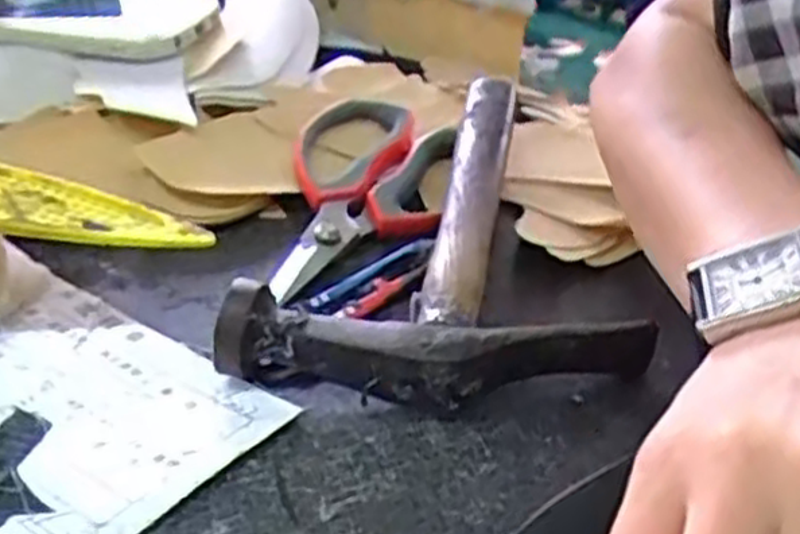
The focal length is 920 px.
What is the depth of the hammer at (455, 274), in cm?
39.6
